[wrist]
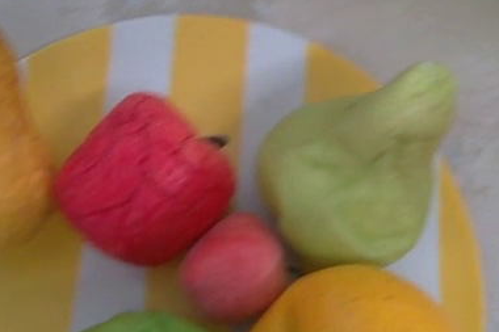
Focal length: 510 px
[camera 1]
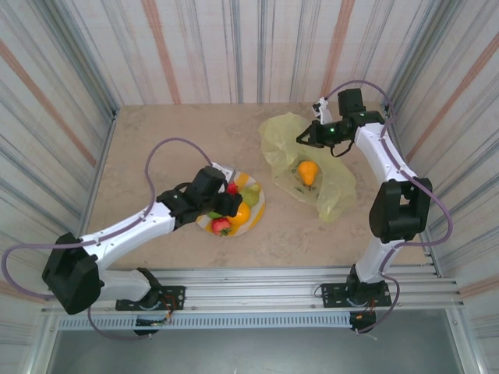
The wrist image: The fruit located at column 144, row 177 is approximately 2.1 in in width.
